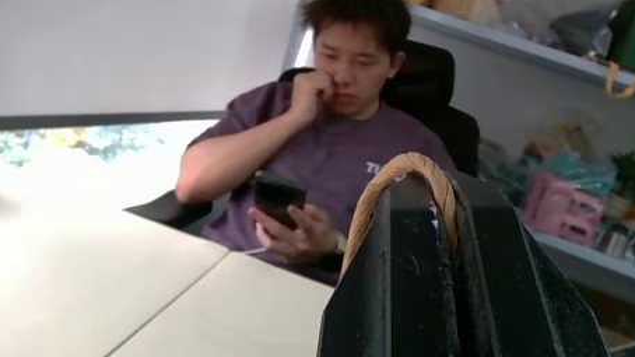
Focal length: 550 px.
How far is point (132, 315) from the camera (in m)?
0.471
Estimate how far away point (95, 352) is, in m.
0.411
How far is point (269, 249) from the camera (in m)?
0.895
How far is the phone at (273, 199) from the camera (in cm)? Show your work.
Physical size ~ 7.5 cm
Opposite edges: (255, 193), (300, 208)
Apparent size = sqrt((300 - 255)**2 + (208 - 193)**2) = 47 px
Distance from the camera = focal length * physical size / apparent size = 550 * 7.5 / 47 = 87.8 cm
